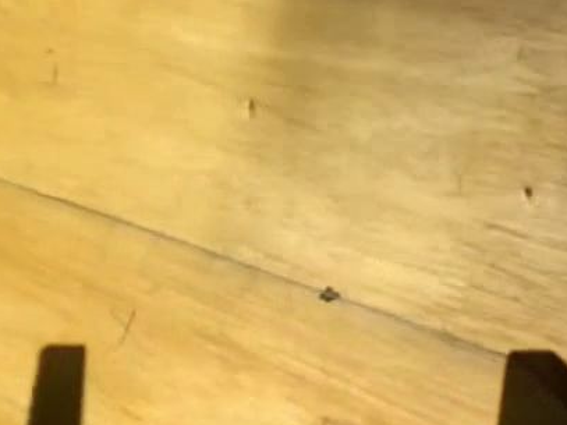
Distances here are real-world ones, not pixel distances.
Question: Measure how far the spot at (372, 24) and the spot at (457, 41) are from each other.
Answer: 18 millimetres

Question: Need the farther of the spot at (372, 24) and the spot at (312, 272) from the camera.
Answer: the spot at (312, 272)

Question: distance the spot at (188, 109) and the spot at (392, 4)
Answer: 57 millimetres

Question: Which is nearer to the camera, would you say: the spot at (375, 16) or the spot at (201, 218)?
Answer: the spot at (375, 16)

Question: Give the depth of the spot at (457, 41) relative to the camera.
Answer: 225 millimetres

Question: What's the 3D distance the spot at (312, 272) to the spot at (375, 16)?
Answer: 70 millimetres

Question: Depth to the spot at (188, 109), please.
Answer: 254 millimetres

